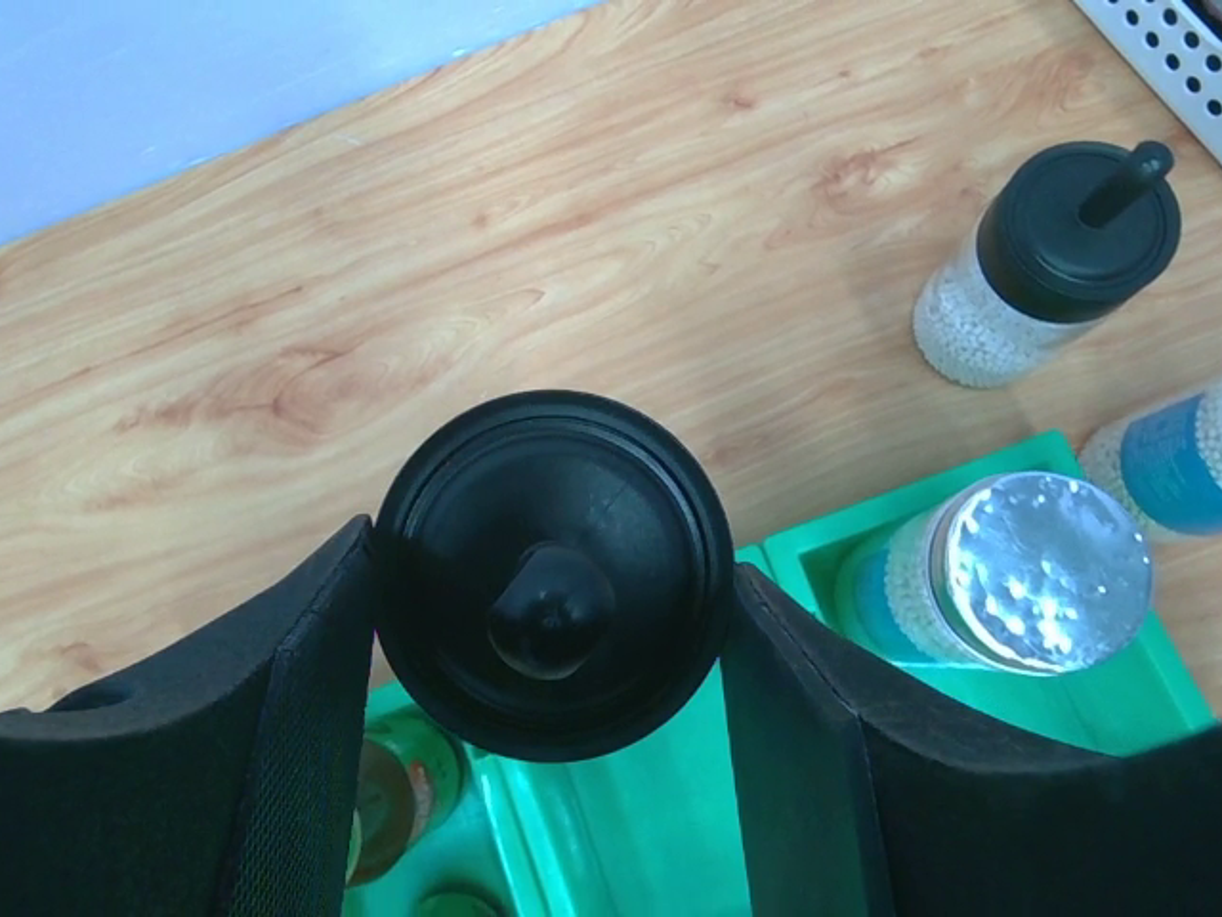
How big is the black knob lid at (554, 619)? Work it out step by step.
Actual size ≈ 5.9 cm
Opposite edges: (554, 392), (554, 761)
Size in pixels = 761 − 392 = 369 px
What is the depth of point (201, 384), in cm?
43.3
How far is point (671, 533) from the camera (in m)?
0.133
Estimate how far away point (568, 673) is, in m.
0.119
